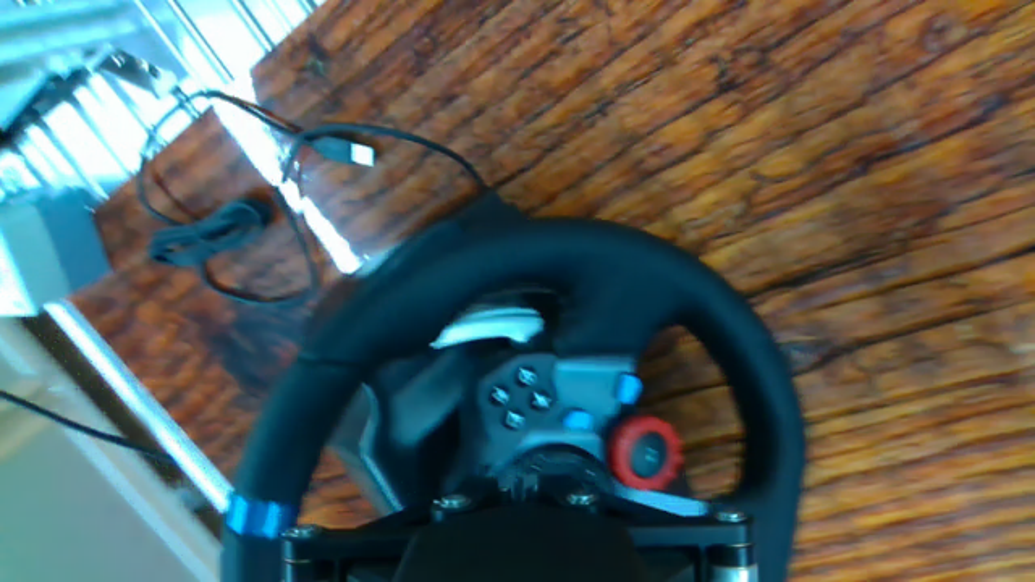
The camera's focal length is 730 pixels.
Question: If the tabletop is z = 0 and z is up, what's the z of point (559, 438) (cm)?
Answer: 14.6 cm

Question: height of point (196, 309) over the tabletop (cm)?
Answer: 0.0 cm

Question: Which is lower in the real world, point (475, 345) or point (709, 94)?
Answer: Point (709, 94)

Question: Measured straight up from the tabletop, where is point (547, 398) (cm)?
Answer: 14.4 cm

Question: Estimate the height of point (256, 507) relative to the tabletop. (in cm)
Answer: 23.7 cm

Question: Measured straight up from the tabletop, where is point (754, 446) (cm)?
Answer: 9.4 cm

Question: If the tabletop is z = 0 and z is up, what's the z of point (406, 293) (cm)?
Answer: 17.0 cm

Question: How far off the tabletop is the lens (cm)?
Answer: 39.5 cm

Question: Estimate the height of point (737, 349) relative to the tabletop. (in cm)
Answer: 8.9 cm

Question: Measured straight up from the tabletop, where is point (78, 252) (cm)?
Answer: 2.2 cm

